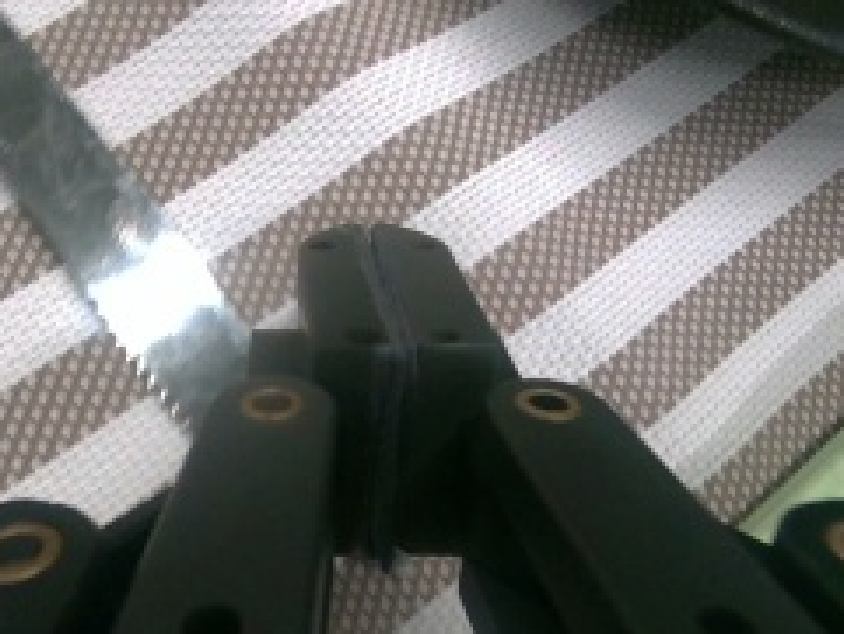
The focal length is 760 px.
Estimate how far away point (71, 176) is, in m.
0.109
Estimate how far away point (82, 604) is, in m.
0.060
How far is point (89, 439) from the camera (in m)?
0.102
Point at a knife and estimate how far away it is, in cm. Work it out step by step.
Location: (47, 169)
Edge pixels: (9, 190), (92, 126)
Size in pixels = √((92 − 9)² + (190 − 126)²) = 105 px
Real size ≈ 1.5 cm
Depth = focal length × real size ÷ size in pixels = 760 × 1.5 ÷ 105 = 10.9 cm
